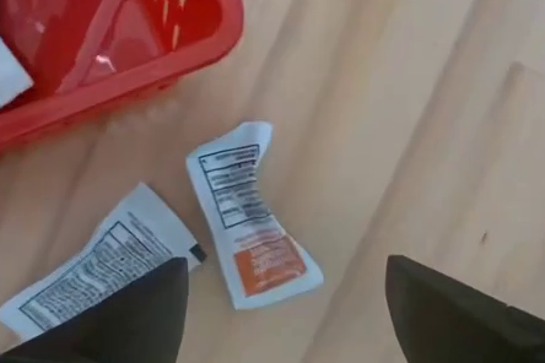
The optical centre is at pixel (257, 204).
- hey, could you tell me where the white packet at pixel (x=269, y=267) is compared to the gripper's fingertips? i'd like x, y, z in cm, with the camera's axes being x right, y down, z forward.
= -0.6, 0.2, 1.9
